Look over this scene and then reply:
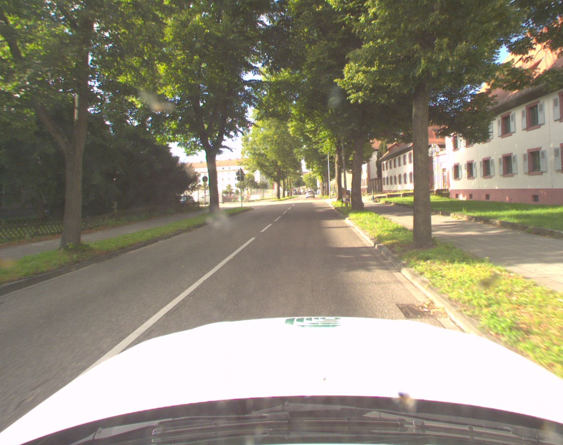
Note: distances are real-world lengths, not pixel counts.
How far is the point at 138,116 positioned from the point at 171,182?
10064 mm

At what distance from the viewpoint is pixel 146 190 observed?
24547 millimetres

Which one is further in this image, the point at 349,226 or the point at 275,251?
the point at 349,226

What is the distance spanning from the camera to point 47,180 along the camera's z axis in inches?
710

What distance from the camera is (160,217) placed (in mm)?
21578

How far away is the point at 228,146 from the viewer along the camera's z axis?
2092 cm

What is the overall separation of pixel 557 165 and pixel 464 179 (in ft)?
42.0

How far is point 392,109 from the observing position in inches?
664

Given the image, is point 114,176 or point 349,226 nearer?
point 349,226

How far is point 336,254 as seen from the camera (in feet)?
26.1

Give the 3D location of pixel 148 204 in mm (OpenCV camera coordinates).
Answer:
(-9041, -1270, 24339)

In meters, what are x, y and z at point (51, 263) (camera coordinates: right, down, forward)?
(-4.94, 0.83, 7.96)

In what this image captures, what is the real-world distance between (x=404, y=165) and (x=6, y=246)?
50970 millimetres

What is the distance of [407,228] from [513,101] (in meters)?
19.2

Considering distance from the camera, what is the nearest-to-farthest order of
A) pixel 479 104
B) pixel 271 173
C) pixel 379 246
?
pixel 379 246, pixel 479 104, pixel 271 173

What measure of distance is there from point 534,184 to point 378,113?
1336cm

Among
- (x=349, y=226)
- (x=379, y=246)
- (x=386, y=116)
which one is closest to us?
(x=379, y=246)

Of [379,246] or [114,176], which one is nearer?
[379,246]

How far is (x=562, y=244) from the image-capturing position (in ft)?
22.7

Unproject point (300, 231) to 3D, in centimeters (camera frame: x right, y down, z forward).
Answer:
(71, 29, 1250)

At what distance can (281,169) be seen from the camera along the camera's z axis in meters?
61.2

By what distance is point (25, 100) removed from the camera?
677 cm

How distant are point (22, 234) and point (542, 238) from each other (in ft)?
54.7
